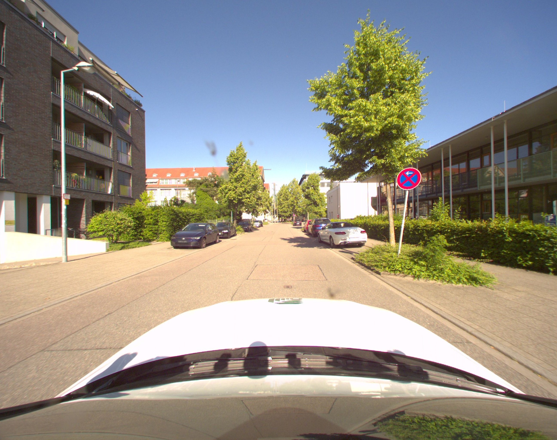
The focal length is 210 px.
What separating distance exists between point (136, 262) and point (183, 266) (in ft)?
7.45

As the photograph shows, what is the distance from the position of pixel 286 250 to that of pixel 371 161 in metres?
6.06

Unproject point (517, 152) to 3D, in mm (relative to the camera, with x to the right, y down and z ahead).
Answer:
(19173, -5355, 16986)

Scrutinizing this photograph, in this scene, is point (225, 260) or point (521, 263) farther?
point (225, 260)

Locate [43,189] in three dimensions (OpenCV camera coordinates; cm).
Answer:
(-1450, -177, 1262)

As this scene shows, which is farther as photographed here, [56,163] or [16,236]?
[56,163]

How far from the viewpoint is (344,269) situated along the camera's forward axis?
6.52 meters

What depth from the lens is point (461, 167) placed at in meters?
22.1

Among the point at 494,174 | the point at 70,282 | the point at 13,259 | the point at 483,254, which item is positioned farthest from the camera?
the point at 494,174

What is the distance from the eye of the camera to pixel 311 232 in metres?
19.0

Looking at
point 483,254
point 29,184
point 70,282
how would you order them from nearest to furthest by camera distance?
point 70,282 < point 483,254 < point 29,184

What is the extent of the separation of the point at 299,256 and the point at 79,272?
293 inches

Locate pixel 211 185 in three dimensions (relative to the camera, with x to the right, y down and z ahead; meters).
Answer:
(-12.77, -5.85, 37.41)

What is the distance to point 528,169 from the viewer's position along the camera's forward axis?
37.0 feet

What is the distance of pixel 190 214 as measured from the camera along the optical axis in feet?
61.7

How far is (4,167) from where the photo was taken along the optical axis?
10.9 meters

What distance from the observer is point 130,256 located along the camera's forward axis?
9.08 m

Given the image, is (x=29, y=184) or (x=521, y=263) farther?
(x=29, y=184)

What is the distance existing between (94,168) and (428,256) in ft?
78.4

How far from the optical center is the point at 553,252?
503 centimetres

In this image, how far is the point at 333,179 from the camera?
7.84 m

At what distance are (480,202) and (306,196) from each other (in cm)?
1782

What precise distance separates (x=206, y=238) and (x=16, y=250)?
31.2ft
